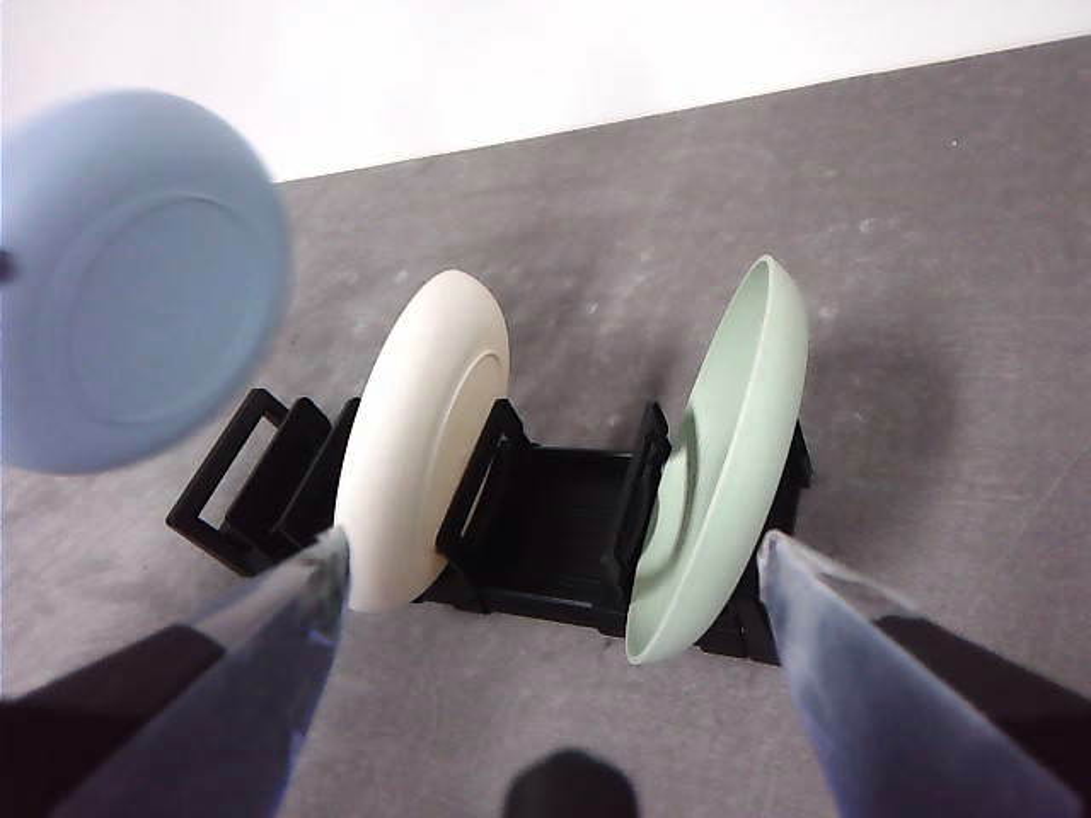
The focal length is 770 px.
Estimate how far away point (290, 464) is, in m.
0.55
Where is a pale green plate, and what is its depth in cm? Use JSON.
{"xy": [721, 476], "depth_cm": 27.4}
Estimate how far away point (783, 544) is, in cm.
12.5
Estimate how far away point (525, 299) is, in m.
0.65
